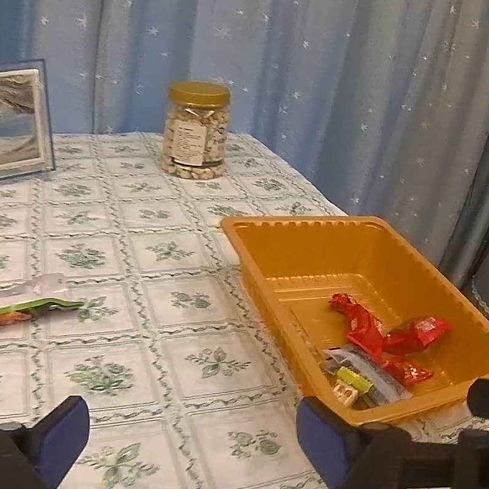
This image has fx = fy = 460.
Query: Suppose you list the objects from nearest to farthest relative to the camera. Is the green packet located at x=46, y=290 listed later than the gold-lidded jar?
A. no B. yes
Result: A
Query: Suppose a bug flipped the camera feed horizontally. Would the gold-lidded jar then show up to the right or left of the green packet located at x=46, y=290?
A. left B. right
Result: A
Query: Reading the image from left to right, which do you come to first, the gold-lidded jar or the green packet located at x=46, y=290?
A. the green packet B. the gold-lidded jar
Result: A
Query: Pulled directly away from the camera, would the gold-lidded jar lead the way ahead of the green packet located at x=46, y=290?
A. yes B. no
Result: A
